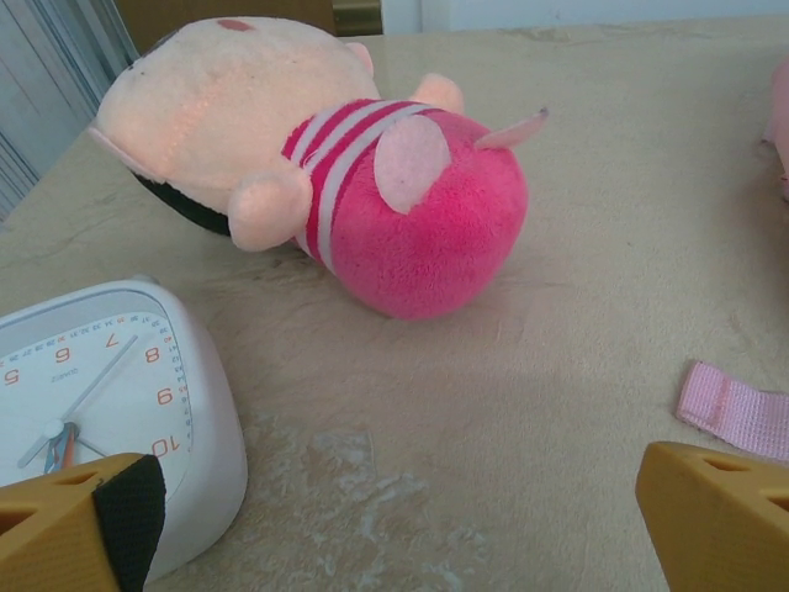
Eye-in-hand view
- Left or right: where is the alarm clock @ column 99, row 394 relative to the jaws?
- Left
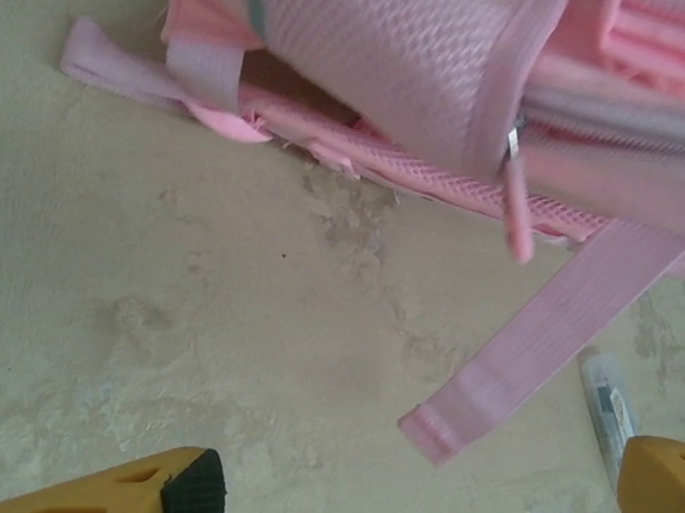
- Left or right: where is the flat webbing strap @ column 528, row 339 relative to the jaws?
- Right
